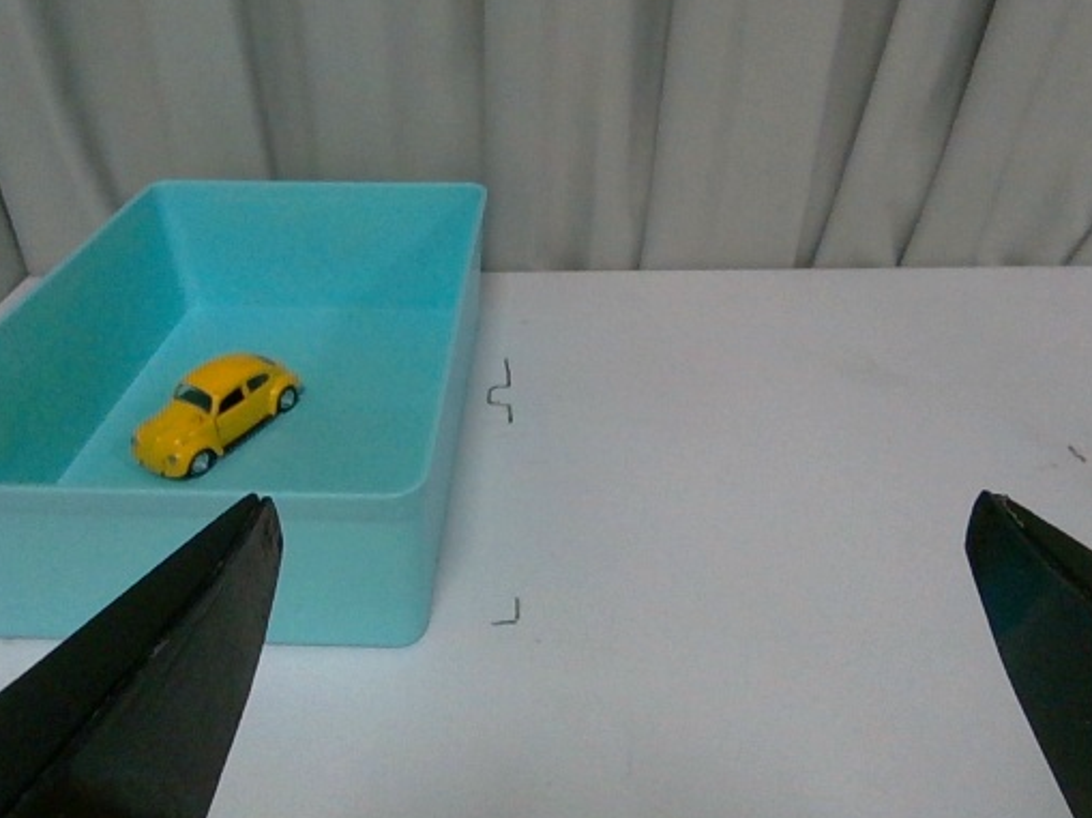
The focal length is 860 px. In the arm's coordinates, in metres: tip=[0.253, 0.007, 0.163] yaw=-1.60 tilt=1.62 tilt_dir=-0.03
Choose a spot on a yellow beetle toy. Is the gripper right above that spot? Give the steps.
Yellow beetle toy: at (215, 409)
Going straight down, the gripper lands: below the image
Offset right in the image: about -0.179 m
Offset up in the image: about 0.317 m
Image right, in the arm's axes = (cos(yaw), sin(yaw)) = (cos(-1.60), sin(-1.60)) = (-0.029, -1.000)
Image up, in the arm's axes = (-sin(yaw), cos(yaw)) = (1.000, -0.029)
Move = offset right * image right + offset up * image up = -0.179 * (-0.029, -1.000) + 0.317 * (1.000, -0.029) = (0.322, 0.170) m
Goal = tip + move = (0.253, 0.007) + (0.322, 0.170) = (0.575, 0.177) m
Length of the move = sqrt(0.322^2 + 0.170^2) = 0.364 m
Lined up (within 0.02 m)? 0.364 >= 0.02, so no
